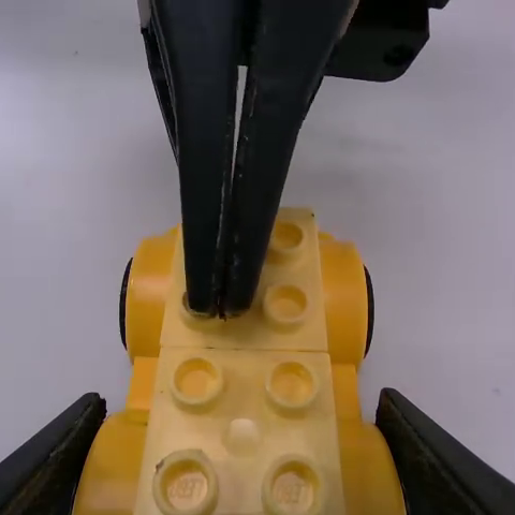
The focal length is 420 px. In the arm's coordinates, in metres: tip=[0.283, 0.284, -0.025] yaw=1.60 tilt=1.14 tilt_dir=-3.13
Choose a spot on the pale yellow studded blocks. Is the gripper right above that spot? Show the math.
Pale yellow studded blocks: at (245, 409)
Going straight down, the gripper lands at: (241, 416)
Error right in the image ≈ 0.000 m
Error up in the image ≈ -0.010 m
Image right, in the arm's axes = (cos(yaw), sin(yaw)) = (cos(1.60), sin(1.60)) = (-0.029, 1.000)
Image up, in the arm's axes = (-sin(yaw), cos(yaw)) = (-1.000, -0.029)
Move = error right × image right + error up × image up = 0.000 × (-0.029, 1.000) + (-0.010) × (-1.000, -0.029) = (0.010, 0.000) m
Goal = tip + move = (0.283, 0.284) + (0.010, 0.000) = (0.293, 0.284) m
Length of the move = √(0.010² + 0.000²) = 0.010 m
Lined up (within 0.02 m)? 0.010 < 0.02, so yes
